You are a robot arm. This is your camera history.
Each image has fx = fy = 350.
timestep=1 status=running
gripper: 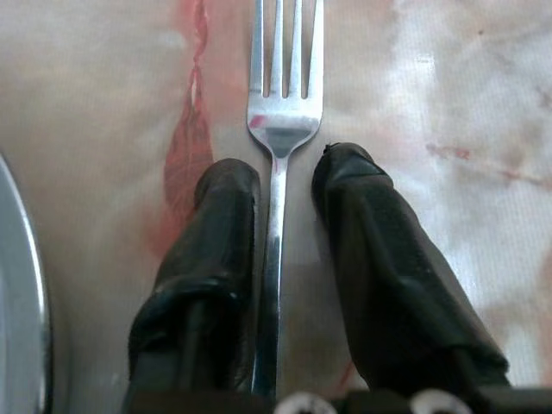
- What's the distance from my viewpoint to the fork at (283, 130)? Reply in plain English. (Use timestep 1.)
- The scene depth at the fork at (283, 130) is 111 mm.
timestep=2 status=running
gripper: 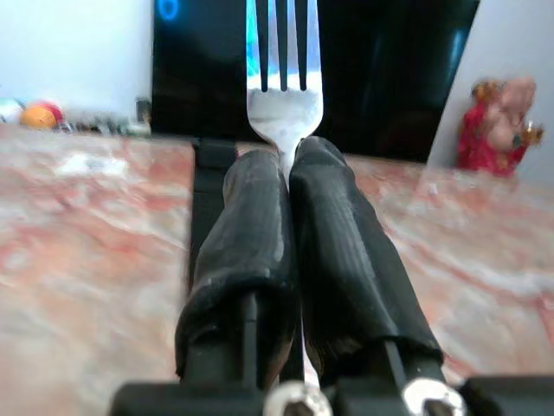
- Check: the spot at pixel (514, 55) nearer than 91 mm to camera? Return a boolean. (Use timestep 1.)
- false
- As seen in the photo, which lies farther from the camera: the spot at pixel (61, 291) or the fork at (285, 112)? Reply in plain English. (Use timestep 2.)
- Checking the spot at pixel (61, 291) against the fork at (285, 112), the farther from the camera turns out to be the spot at pixel (61, 291).
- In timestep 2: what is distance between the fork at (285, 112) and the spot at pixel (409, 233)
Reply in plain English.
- From the fork at (285, 112) to the spot at pixel (409, 233) it is 463 mm.
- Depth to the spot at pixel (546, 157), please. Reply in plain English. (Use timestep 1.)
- The scene depth at the spot at pixel (546, 157) is 102 mm.
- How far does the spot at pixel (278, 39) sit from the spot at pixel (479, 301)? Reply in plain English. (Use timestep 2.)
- The actual distance between the spot at pixel (479, 301) and the spot at pixel (278, 39) is close to 383 mm.
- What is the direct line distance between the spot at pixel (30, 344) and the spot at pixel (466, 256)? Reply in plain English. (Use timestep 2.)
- The distance separating the spot at pixel (30, 344) and the spot at pixel (466, 256) is roughly 494 mm.
